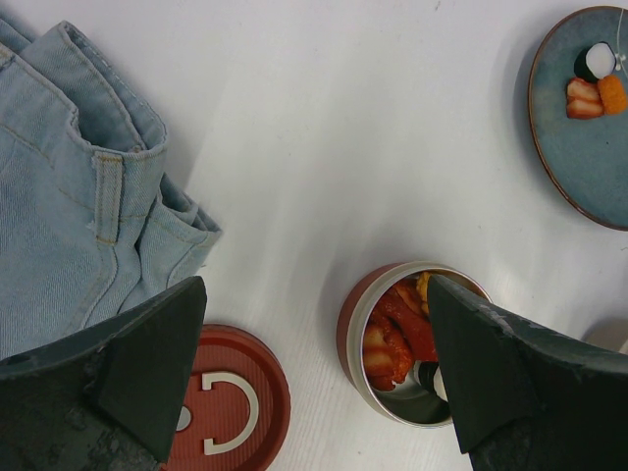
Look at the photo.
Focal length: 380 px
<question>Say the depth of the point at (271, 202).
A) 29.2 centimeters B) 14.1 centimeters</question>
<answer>A</answer>
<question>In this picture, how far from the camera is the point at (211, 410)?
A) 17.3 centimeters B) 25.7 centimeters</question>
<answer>B</answer>
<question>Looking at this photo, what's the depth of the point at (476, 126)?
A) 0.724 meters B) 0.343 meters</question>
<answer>B</answer>
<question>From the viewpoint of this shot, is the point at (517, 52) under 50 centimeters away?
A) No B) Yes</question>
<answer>B</answer>
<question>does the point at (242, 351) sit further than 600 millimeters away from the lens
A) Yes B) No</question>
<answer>B</answer>
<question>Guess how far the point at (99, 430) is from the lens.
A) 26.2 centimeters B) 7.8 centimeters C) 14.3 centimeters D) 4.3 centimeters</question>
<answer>B</answer>
